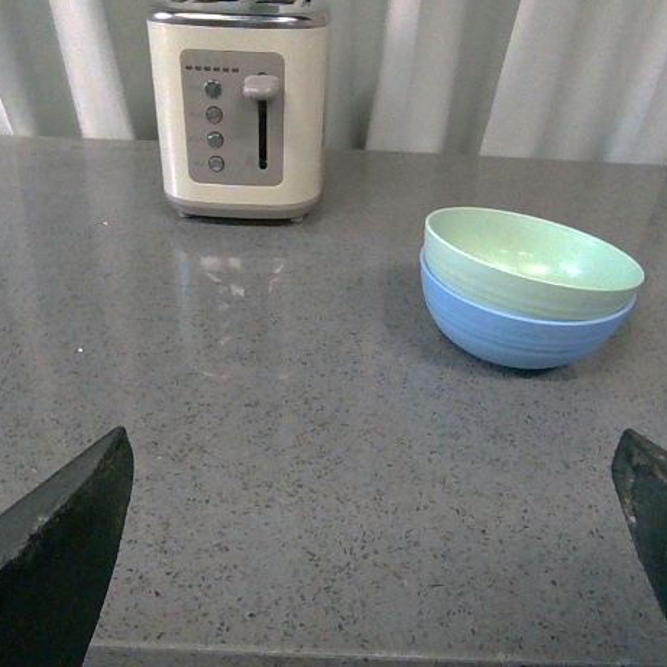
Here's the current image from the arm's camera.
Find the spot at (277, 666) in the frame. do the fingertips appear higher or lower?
Higher

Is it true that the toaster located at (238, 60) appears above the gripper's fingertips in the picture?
Yes

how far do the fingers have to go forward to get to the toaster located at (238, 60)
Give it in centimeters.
43.6 cm

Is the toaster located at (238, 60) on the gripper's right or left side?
Left

